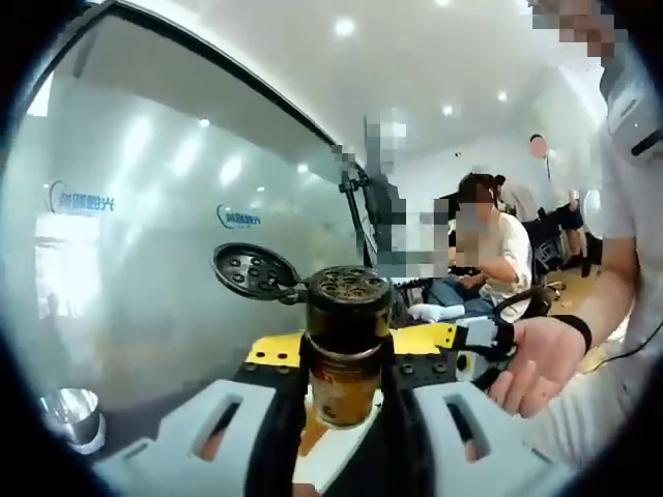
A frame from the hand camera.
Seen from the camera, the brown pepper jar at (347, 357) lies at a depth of 7.8 centimetres.
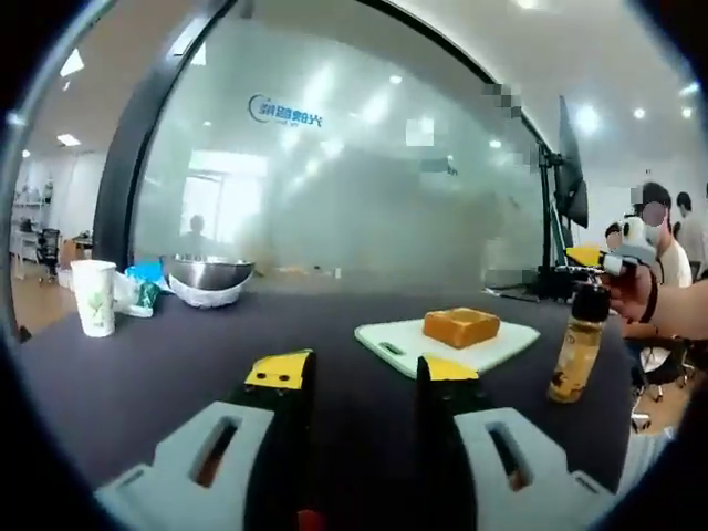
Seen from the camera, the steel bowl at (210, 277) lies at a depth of 31.2 centimetres.
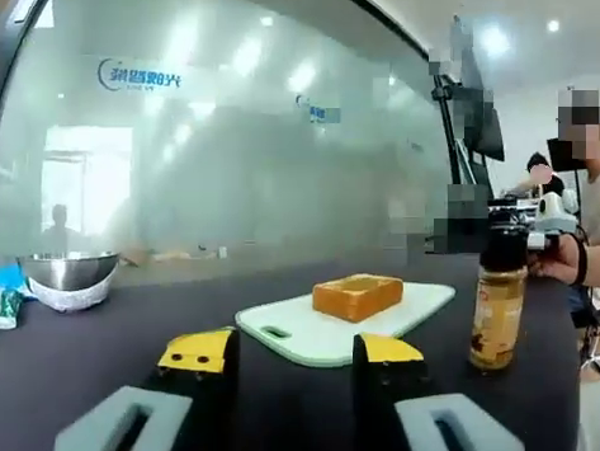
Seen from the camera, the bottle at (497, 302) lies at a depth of 13.8 centimetres.
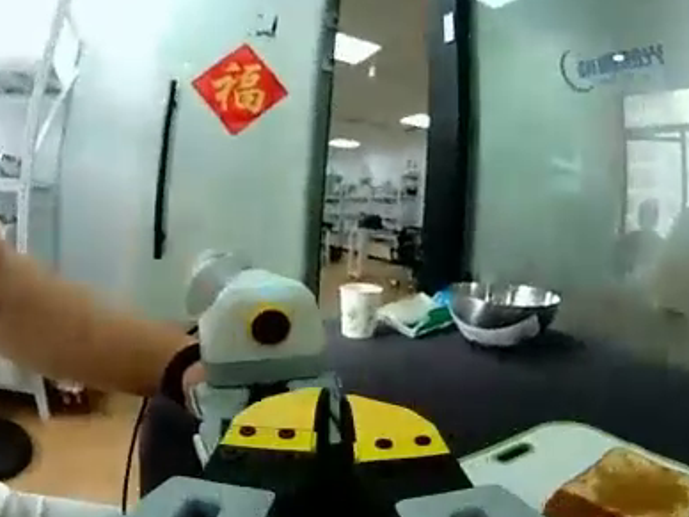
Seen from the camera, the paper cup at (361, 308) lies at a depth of 60.0 centimetres.
